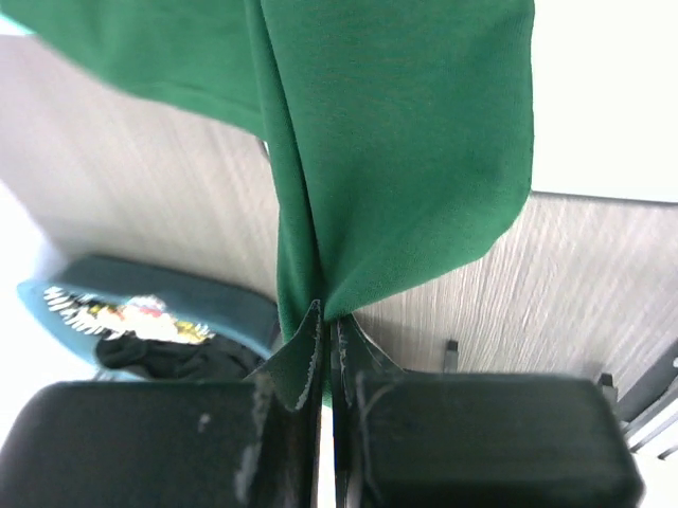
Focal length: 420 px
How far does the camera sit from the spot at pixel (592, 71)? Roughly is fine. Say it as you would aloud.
two hundred fifteen millimetres
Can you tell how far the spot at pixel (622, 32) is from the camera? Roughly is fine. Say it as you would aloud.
one hundred ninety-nine millimetres
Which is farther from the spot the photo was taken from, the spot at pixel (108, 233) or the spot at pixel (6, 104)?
the spot at pixel (108, 233)
